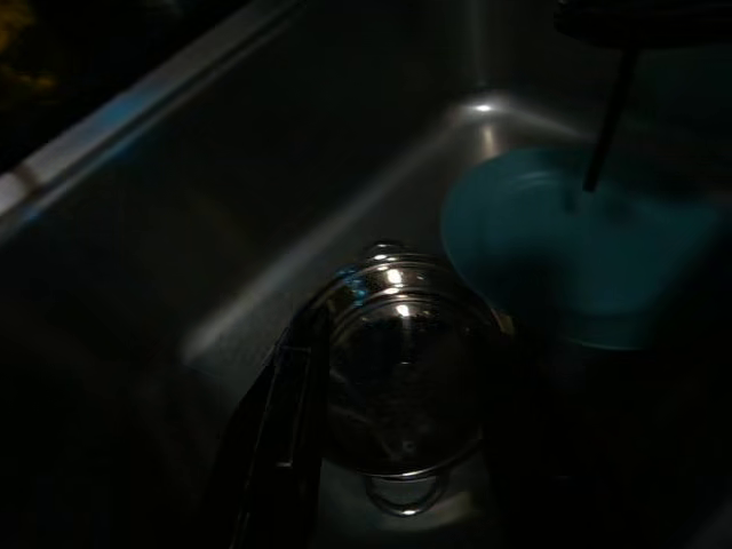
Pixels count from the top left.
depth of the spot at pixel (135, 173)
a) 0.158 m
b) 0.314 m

b

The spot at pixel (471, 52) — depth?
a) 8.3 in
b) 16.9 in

b

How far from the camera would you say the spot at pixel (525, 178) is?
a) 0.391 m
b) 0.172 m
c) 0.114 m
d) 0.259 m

a

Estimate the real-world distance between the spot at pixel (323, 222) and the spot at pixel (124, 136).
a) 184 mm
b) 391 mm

a

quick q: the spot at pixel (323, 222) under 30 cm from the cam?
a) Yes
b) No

b

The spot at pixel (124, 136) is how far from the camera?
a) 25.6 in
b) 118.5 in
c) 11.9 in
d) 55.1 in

c

